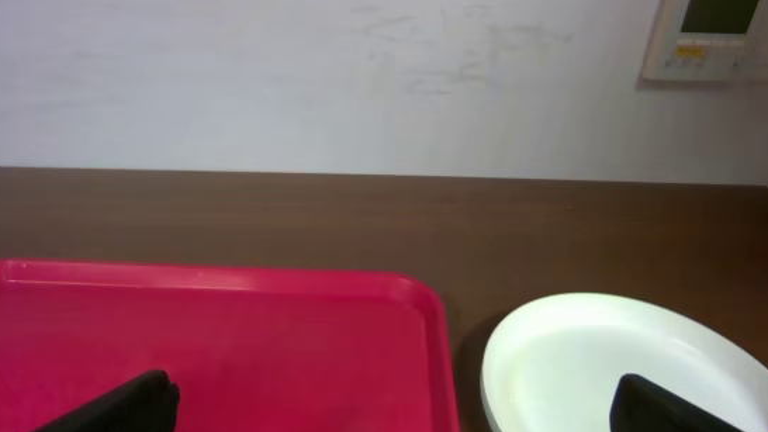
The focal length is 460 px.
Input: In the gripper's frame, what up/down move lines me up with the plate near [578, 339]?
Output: 5.7 in down
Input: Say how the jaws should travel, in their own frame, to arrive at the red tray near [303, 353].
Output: 2.5 in left, then 5.8 in down, then 7.4 in forward
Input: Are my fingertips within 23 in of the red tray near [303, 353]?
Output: yes
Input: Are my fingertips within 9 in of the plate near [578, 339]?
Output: no
